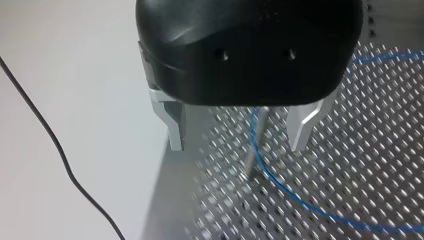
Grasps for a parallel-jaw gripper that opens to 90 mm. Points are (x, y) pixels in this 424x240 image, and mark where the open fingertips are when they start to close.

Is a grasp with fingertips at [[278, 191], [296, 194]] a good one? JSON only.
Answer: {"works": false, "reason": "finger_hits_object"}

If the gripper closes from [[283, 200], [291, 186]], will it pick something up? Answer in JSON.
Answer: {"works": true}

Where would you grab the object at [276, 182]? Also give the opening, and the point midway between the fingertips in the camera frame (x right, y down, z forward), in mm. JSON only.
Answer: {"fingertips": [[269, 202], [293, 173]], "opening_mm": 50, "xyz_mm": [81, 71, 372]}

